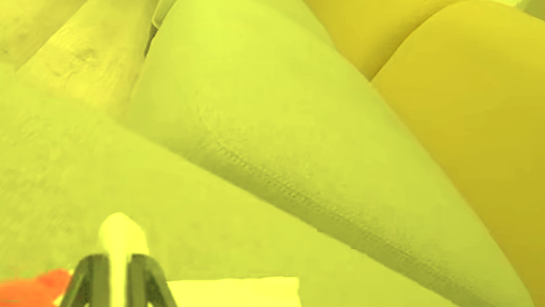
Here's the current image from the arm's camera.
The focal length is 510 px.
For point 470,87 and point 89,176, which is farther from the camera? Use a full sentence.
Out of point 470,87 and point 89,176, the one further from the camera is point 470,87.

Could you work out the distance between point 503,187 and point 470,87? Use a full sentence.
The estimated distance from point 470,87 to point 503,187 is 32.0 cm.

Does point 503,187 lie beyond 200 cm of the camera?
nope

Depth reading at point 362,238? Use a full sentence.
The range from the camera to point 362,238 is 60.2 cm.

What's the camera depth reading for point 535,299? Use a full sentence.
The z-distance from the camera to point 535,299 is 82.0 cm.

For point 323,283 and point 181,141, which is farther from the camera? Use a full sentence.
For point 323,283 versus point 181,141, the deeper object is point 181,141.

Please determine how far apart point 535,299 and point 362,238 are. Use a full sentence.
A straight line from point 535,299 to point 362,238 would be 36.1 cm long.

